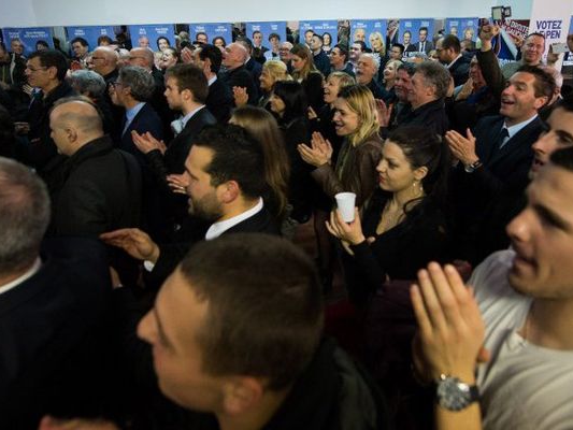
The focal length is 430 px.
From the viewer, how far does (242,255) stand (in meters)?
0.87

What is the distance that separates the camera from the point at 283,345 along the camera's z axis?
0.80 metres

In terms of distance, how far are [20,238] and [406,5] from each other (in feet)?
41.5

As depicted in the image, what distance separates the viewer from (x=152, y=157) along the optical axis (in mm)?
3081

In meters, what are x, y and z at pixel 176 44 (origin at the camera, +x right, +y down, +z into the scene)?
(-2.36, -3.67, 9.17)

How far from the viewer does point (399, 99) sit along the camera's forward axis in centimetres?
479

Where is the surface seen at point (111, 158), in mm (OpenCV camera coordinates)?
(-970, -312, 2352)

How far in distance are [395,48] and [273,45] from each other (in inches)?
108

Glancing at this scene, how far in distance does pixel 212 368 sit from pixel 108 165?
5.88 feet

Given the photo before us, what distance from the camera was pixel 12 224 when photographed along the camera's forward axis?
116cm

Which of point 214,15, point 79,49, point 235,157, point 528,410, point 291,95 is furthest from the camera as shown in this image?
point 214,15

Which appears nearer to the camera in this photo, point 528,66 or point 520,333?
point 520,333

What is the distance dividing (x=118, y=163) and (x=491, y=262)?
1942 millimetres

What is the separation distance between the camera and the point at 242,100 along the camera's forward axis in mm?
4791

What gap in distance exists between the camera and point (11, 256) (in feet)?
3.76

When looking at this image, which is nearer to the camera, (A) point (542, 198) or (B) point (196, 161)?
(A) point (542, 198)

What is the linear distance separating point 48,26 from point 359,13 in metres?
7.53

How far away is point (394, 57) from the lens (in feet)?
28.0

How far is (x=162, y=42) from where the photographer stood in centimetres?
925

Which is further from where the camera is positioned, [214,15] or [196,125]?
[214,15]

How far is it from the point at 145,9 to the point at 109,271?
33.5ft

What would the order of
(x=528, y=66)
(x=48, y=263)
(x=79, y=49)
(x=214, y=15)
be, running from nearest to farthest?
1. (x=48, y=263)
2. (x=528, y=66)
3. (x=79, y=49)
4. (x=214, y=15)

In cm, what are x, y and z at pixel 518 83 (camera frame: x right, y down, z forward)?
(155, -88, 286)
